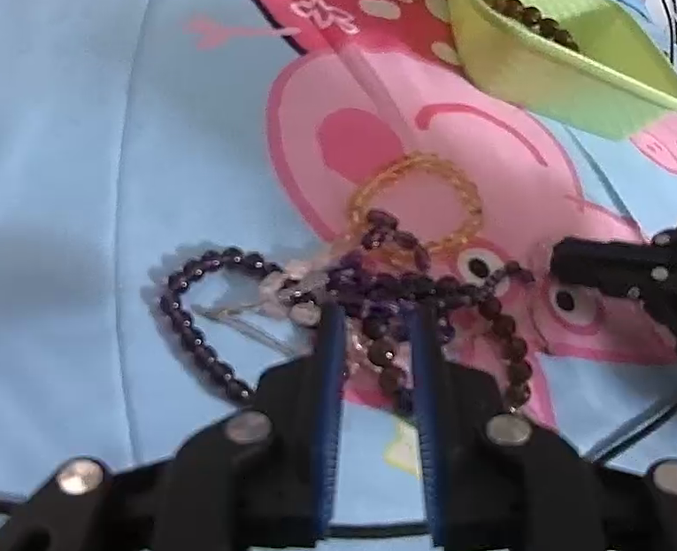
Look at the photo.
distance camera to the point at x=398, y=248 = 8.3 inches
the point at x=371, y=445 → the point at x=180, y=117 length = 5.8 inches
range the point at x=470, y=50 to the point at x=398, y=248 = 6.0 inches
